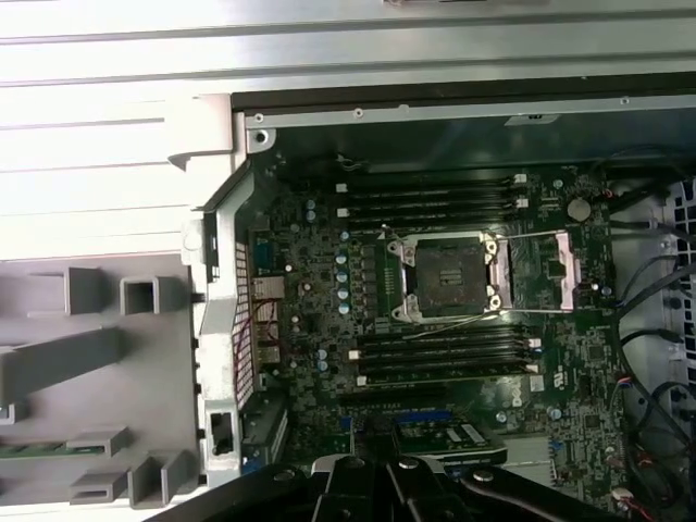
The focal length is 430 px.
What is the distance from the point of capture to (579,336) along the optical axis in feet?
1.203

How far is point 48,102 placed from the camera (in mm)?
380

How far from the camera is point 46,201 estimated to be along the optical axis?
378 mm

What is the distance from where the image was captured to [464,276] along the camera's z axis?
36.2 centimetres

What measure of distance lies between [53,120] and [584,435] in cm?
53.9

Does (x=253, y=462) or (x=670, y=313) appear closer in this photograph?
(x=253, y=462)

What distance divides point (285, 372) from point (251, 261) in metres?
0.096

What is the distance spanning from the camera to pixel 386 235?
364 mm

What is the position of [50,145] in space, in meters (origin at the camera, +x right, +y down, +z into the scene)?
(-0.263, -0.107, 0.380)

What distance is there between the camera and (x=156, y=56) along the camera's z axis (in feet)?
1.257

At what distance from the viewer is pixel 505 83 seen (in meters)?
0.217

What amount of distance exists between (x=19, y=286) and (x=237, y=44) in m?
0.287

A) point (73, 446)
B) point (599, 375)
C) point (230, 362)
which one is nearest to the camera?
point (230, 362)

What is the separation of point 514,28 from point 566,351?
11.57 inches

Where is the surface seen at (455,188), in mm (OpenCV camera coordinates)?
(92, -65, 365)

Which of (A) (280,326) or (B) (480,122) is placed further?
(A) (280,326)

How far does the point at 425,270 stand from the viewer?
0.361m

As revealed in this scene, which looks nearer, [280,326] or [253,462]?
[253,462]

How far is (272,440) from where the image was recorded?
0.270 meters

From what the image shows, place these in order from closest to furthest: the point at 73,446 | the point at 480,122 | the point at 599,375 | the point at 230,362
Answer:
the point at 230,362 → the point at 480,122 → the point at 73,446 → the point at 599,375

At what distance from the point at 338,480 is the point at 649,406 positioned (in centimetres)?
37.0

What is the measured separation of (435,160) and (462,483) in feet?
0.896

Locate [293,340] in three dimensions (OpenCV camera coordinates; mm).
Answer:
(-44, 62, 357)
